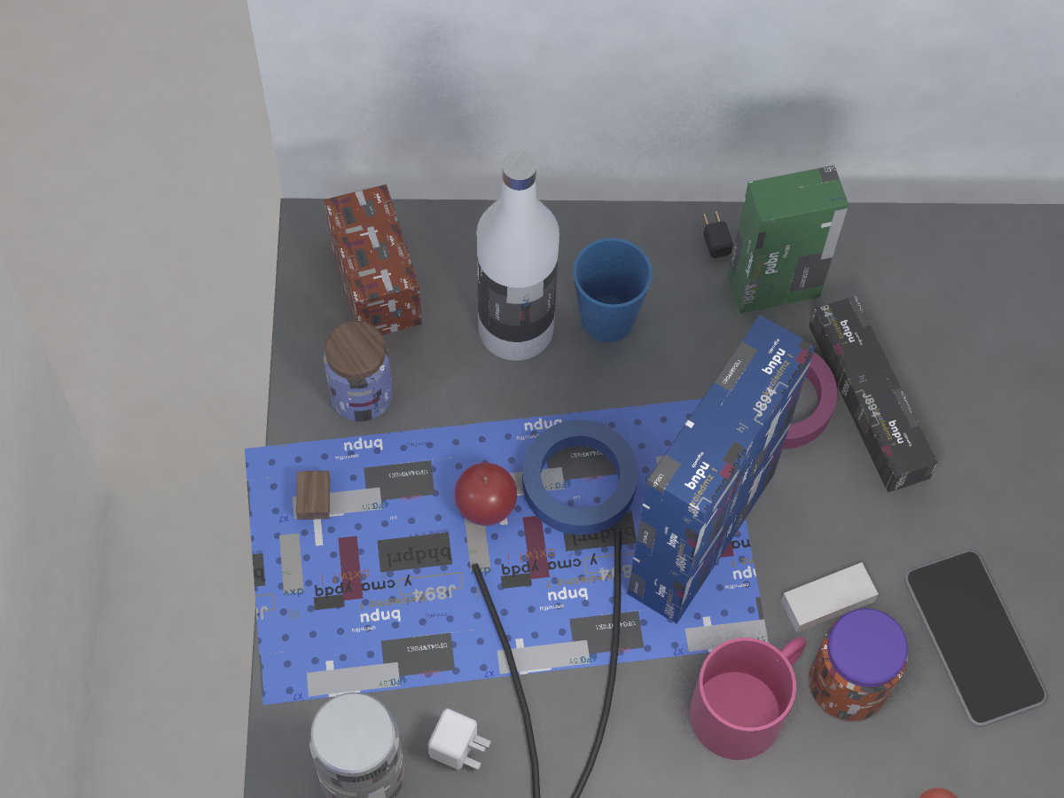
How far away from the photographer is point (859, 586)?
1853mm

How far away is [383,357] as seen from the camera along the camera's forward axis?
1.859 metres

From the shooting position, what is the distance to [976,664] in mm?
1835

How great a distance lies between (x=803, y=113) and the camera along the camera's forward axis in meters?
2.019

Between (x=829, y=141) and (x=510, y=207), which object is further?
(x=829, y=141)

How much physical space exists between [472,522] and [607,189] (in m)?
0.462

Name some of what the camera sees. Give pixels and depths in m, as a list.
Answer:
- mug (744, 696): 1.823 m
- box (872, 395): 1.919 m

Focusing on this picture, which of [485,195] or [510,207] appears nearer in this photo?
[510,207]

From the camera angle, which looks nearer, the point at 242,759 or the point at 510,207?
the point at 510,207

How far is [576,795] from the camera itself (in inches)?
69.97

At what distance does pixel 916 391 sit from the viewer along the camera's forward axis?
1.965 m

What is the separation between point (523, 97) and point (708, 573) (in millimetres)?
514

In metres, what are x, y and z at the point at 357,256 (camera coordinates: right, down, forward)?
(-0.170, -0.138, 1.929)

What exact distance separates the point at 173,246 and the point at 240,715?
0.737 m

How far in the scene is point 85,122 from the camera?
3053mm

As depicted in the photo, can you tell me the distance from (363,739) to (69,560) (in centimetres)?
98.1

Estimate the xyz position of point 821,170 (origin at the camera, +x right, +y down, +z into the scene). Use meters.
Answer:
(0.272, -0.214, 1.861)

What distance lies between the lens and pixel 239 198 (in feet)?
9.841
